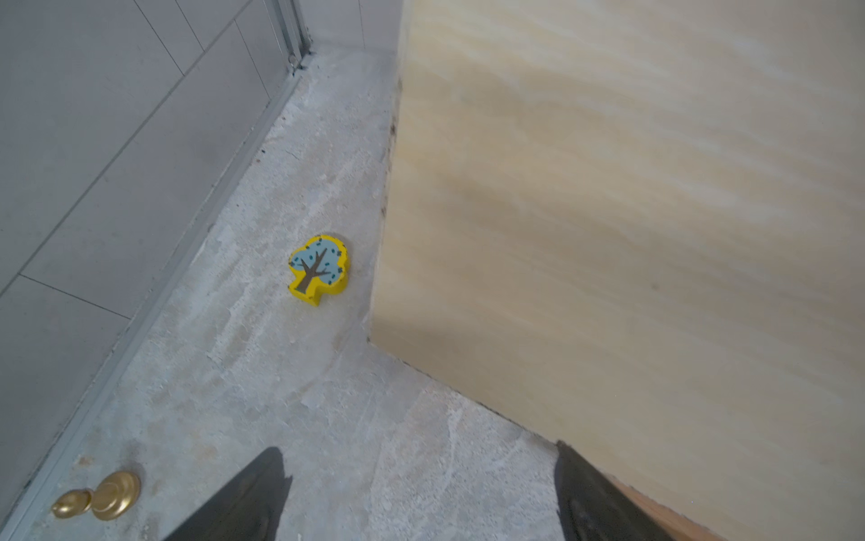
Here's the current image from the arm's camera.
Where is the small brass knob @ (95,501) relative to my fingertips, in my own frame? 20.8 cm to the left, 11.5 cm down, 5.1 cm forward
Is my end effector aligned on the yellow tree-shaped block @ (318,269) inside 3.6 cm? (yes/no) No
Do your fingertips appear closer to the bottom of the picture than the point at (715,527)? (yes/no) No
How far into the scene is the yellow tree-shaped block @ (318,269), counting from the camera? 24.7 cm
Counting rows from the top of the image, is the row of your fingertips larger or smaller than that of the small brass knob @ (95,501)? Smaller
